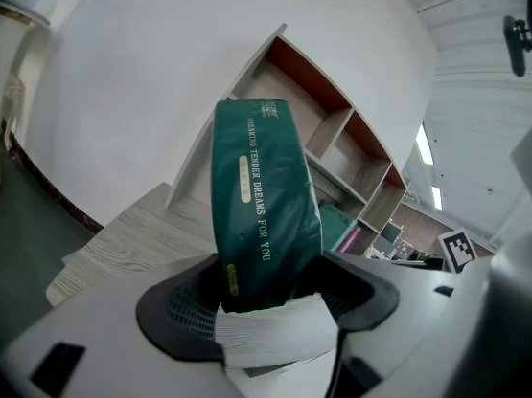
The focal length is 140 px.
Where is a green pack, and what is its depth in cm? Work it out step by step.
Location: (267, 233)
Endpoints: (212, 209), (314, 197)
Apparent size = sqrt((314 - 212)^2 + (209 - 197)^2) = 103 px
True size ≈ 7.5 cm
Depth = focal length * true size / apparent size = 140 * 7.5 / 103 = 10.2 cm
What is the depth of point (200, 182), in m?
0.462
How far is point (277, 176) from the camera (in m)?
0.104
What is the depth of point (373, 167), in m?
0.559
